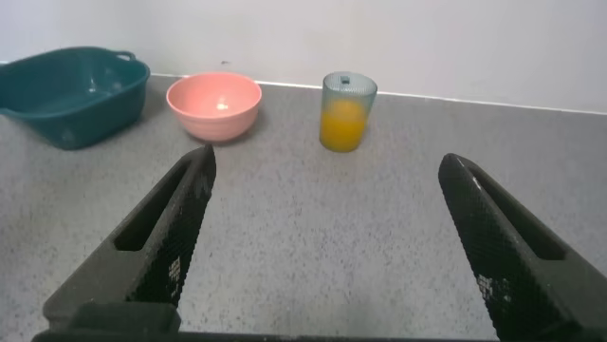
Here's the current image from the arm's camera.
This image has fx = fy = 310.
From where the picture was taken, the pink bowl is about 55.5 cm away.
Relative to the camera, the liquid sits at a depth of 46.6 cm.
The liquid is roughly 7.1 cm across.
